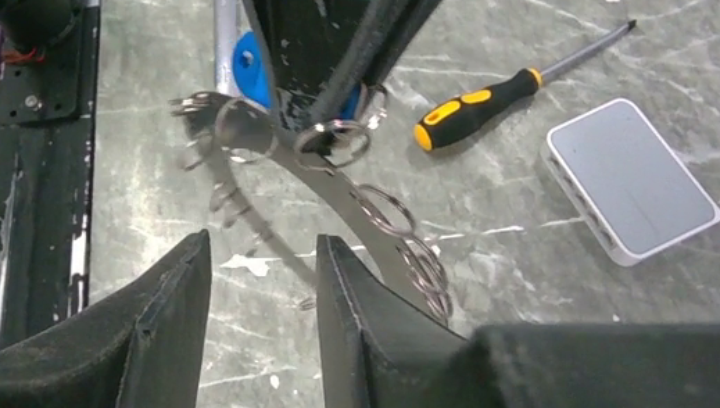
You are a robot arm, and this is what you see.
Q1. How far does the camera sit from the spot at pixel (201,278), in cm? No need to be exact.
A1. 14 cm

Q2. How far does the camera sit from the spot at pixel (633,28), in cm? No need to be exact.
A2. 49 cm

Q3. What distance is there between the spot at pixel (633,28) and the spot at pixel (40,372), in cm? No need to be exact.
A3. 52 cm

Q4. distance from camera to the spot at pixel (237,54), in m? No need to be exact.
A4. 0.19 m

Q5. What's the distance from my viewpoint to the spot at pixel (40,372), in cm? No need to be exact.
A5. 6 cm

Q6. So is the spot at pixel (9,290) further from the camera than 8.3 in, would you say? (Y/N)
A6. Y

